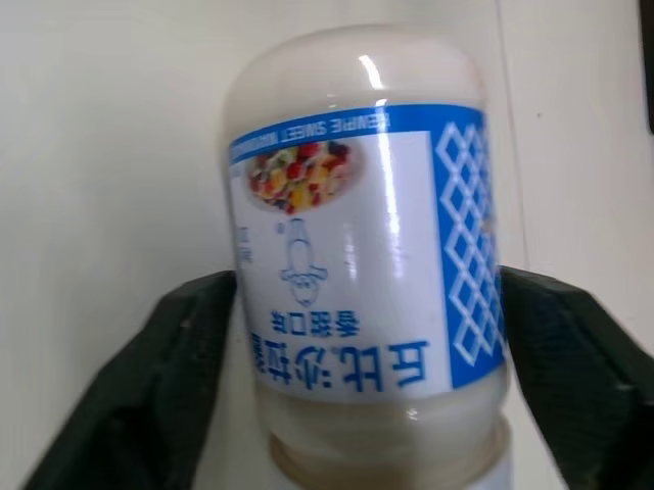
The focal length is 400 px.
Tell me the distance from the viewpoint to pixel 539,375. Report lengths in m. roughly 0.075m
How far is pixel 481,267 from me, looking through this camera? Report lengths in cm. roughly 7.4cm
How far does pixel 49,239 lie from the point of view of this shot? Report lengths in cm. roughly 8.0cm
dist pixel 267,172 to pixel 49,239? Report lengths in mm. roughly 47mm
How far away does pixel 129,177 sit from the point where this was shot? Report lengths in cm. roughly 8.7cm
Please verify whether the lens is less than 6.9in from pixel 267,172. yep
